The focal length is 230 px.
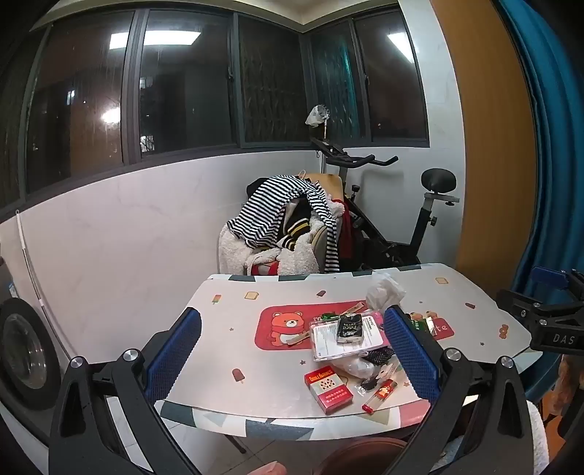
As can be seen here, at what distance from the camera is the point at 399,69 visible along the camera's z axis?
3.630ft

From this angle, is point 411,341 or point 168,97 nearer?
point 411,341

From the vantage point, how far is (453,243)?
1.17 meters

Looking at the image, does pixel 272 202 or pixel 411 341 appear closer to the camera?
pixel 411 341

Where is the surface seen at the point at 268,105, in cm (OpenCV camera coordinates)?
(-18.0, -113.4, 159.6)

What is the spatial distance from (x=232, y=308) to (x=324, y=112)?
171.5 centimetres

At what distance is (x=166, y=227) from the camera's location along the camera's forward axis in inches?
42.03

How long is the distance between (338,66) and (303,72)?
1.137 feet

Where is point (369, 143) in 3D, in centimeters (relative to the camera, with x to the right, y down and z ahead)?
(60.3, -76.3, 152.5)

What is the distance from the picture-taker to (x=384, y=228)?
1558 millimetres

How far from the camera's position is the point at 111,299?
88.7cm

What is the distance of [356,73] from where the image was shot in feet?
4.63

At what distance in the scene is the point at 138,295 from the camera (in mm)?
1006

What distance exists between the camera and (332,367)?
416mm

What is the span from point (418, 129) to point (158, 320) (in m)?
2.05

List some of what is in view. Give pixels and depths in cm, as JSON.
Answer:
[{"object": "table", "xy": [226, 329], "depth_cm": 55.6}]

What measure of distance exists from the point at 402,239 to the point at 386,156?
59.1 centimetres

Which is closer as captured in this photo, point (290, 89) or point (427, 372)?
point (427, 372)
